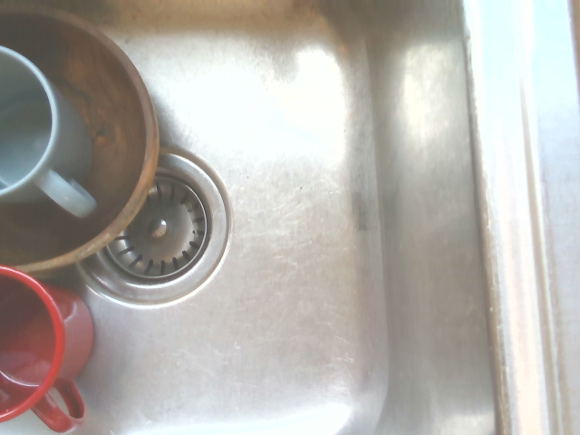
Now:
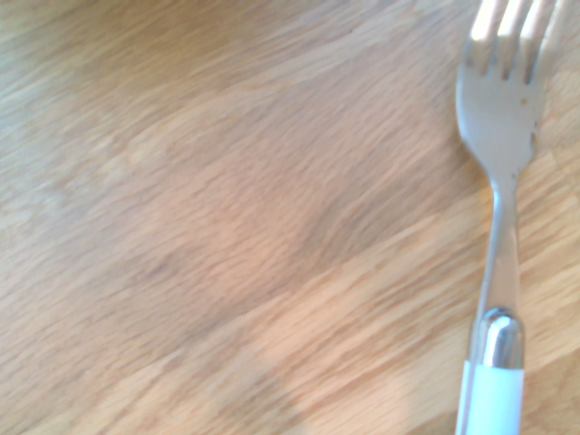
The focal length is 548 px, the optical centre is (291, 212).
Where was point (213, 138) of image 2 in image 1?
out of view
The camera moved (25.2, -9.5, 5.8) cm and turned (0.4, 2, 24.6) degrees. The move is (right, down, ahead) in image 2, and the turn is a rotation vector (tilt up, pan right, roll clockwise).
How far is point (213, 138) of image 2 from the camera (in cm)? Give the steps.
Same point in image 1: out of view, so can't triangulate
Depth by eye ≈ 15.0 cm
